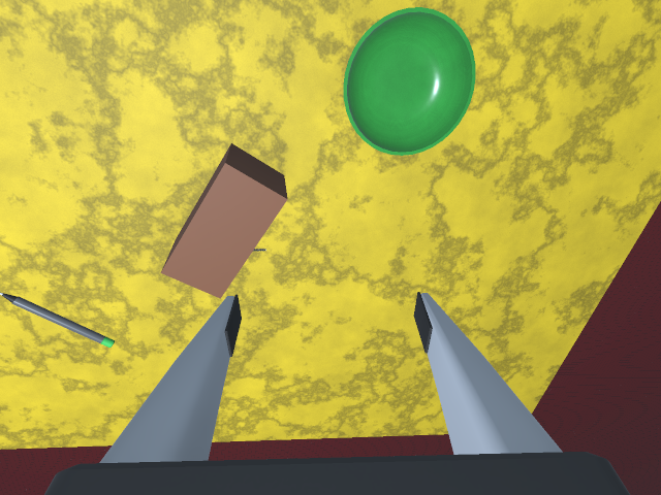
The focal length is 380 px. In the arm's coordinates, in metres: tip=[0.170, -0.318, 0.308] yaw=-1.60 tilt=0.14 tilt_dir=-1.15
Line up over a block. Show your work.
Block: pixel (226, 223)
Spot straight below the gripper: (288, 139)
Error right in the image: about -0.058 m
Error up in the image: about -0.052 m
Image right, in the arm's axes = (cos(yaw), sin(yaw)) = (cos(-1.60), sin(-1.60)) = (-0.029, -1.000)
Image up, in the arm's axes = (-sin(yaw), cos(yaw)) = (1.000, -0.029)
Move = error right * image right + error up * image up = -0.058 * (-0.029, -1.000) + (-0.052) * (1.000, -0.029) = (-0.050, 0.060) m
New position = tip + move = (0.170, -0.318) + (-0.050, 0.060) = (0.120, -0.258) m
Distance to move = sqrt((-0.050)^2 + 0.060^2) = 0.078 m
Lined up before the move (within 0.02 m)? 0.078 >= 0.02, so no
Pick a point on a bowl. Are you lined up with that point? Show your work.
Bowl: pixel (409, 80)
Spot straight below the gripper: (288, 139)
Error right in the image: about 0.108 m
Error up in the image: about 0.048 m
Image right, in the arm's axes = (cos(yaw), sin(yaw)) = (cos(-1.60), sin(-1.60)) = (-0.029, -1.000)
Image up, in the arm's axes = (-sin(yaw), cos(yaw)) = (1.000, -0.029)
Move = error right * image right + error up * image up = 0.108 * (-0.029, -1.000) + 0.048 * (1.000, -0.029) = (0.045, -0.109) m
New position = tip + move = (0.170, -0.318) + (0.045, -0.109) = (0.215, -0.427) m
Distance to move = sqrt(0.045^2 + (-0.109)^2) = 0.118 m
Lined up (within 0.02 m)? 0.118 >= 0.02, so no
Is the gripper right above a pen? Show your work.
Pen: pixel (59, 320)
Spot straight below the gripper: (288, 139)
Error right in the image: about -0.247 m
Error up in the image: about -0.176 m
Image right, in the arm's axes = (cos(yaw), sin(yaw)) = (cos(-1.60), sin(-1.60)) = (-0.029, -1.000)
Image up, in the arm's axes = (-sin(yaw), cos(yaw)) = (1.000, -0.029)
Move = error right * image right + error up * image up = -0.247 * (-0.029, -1.000) + (-0.176) * (1.000, -0.029) = (-0.169, 0.252) m
New position = tip + move = (0.170, -0.318) + (-0.169, 0.252) = (0.001, -0.066) m
Distance to move = sqrt((-0.169)^2 + 0.252^2) = 0.303 m
Lined up (within 0.02 m)? 0.303 >= 0.02, so no
